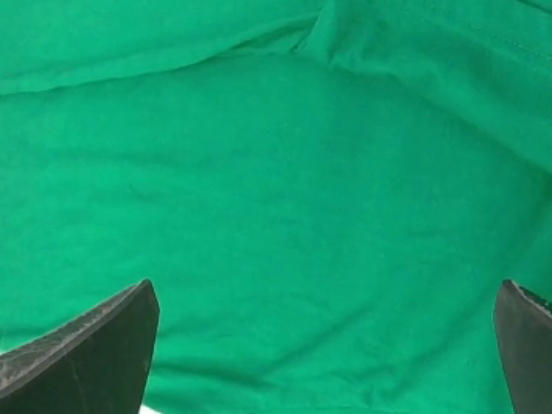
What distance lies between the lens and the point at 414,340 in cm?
26.1

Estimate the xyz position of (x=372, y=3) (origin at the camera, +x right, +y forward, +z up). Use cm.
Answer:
(4.2, 26.4, 8.9)

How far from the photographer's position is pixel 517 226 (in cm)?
23.6

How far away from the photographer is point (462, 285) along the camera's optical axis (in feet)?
0.816

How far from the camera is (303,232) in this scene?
11.33 inches

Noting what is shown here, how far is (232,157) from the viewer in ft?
1.007

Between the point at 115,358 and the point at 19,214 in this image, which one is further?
the point at 19,214

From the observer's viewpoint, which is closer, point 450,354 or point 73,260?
point 450,354

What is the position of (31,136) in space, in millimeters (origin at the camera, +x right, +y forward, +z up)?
(-147, 383, 43)

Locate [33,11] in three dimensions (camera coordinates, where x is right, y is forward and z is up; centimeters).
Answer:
(-14.4, 37.8, 11.7)

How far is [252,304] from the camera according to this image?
0.998 ft

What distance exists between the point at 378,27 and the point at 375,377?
156 mm

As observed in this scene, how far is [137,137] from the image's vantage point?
339mm

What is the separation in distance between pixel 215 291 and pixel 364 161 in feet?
0.346

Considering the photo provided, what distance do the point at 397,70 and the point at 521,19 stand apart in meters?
0.054

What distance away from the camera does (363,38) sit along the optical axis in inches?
10.52

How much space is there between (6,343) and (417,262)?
0.279 metres

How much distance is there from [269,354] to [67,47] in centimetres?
21.1

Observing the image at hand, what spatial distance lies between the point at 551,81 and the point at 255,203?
0.145 m

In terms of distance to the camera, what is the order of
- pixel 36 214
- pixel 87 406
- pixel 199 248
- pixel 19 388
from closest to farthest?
pixel 19 388, pixel 87 406, pixel 199 248, pixel 36 214

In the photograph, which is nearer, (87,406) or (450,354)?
(87,406)

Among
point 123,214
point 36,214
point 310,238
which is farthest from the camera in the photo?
point 36,214

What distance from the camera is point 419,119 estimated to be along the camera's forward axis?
0.256 meters
